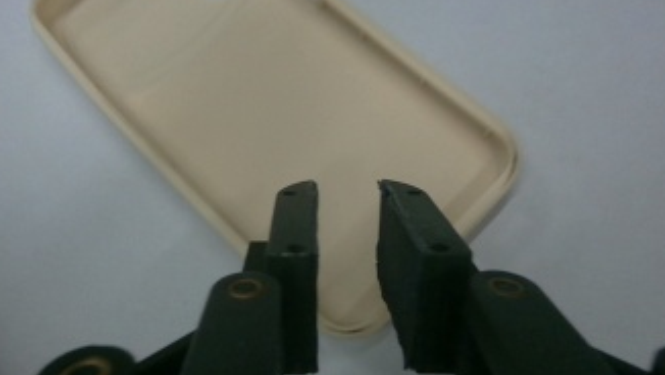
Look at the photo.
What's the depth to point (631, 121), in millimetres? Looks like 146 millimetres.
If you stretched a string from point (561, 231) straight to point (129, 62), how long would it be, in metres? Somewhere around 0.159 metres.
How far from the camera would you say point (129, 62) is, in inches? Point (129, 62) sits about 6.4 inches away.
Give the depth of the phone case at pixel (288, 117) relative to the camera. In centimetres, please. 15.2 centimetres, roughly.
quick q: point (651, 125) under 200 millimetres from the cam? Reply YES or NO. YES
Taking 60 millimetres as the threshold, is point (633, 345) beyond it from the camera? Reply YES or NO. YES
